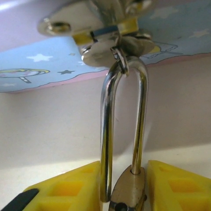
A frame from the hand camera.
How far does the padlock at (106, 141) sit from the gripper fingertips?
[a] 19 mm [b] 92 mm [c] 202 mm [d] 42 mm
d
